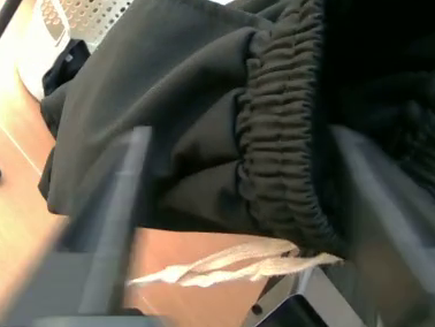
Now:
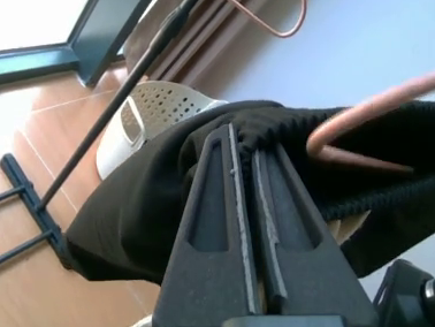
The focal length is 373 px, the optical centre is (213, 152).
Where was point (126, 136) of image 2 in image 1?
[51, 38]
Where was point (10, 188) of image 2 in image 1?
out of view
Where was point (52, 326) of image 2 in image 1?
out of view
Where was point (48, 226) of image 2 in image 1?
out of view
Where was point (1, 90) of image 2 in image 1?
out of view
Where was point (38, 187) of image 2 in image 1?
out of view
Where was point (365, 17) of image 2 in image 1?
out of view
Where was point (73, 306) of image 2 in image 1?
out of view
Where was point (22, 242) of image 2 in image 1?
out of view
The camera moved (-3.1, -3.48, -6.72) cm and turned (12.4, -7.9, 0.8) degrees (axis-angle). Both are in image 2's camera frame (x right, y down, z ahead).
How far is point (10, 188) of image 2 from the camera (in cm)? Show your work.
In image 1: out of view, so can't triangulate
Estimated depth ≈ 114.6 cm
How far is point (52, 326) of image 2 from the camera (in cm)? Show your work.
In image 1: out of view, so can't triangulate
Estimated depth ≈ 101.0 cm
